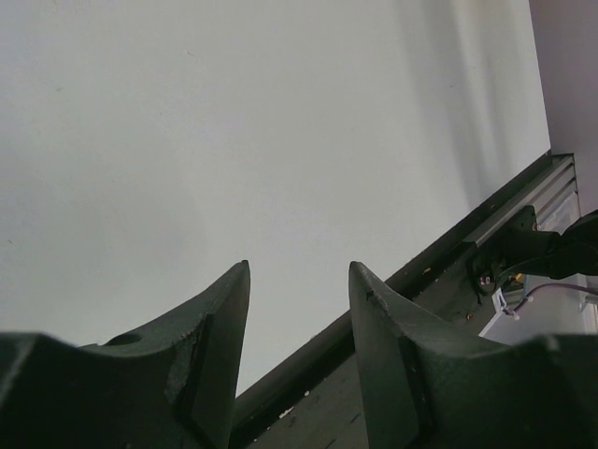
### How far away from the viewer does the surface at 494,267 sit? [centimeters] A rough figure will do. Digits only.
50

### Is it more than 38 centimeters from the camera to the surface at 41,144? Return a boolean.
False

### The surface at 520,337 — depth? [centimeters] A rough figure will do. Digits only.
58

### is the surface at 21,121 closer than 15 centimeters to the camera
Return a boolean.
False

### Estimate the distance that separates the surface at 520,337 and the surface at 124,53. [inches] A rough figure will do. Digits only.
26

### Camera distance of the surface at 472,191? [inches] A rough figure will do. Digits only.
19

